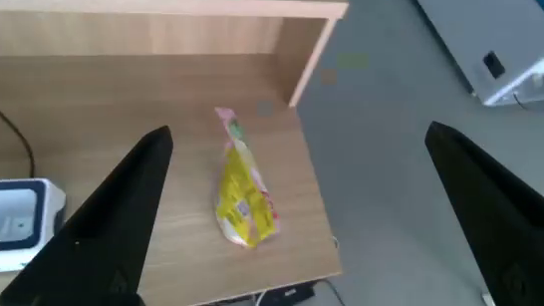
[request] How far does the camera sit from point (415, 81)? No need to be exact.
[reply] 1.8 metres.
[request] Distance between point (530, 154) and point (325, 71) please
No need to be exact.
[reply] 1.3 metres.
[request] In this image, which is closer: point (304, 224) or point (530, 154)?
[reply] Point (304, 224).
[request] If I'm looking through this camera, how far away is point (325, 71)? No need to be exact.
[reply] 1.7 metres.
[request] Which has the lower depth value, point (78, 146) or point (356, 22)?
[reply] Point (78, 146).
[request] Please report the distance between the lens and point (417, 299). No need to be exact.
[reply] 1.3 metres.
[request] What's the as-the-crow-flies distance from point (356, 22) to point (415, 81)? No need to be exact.
[reply] 0.5 metres.
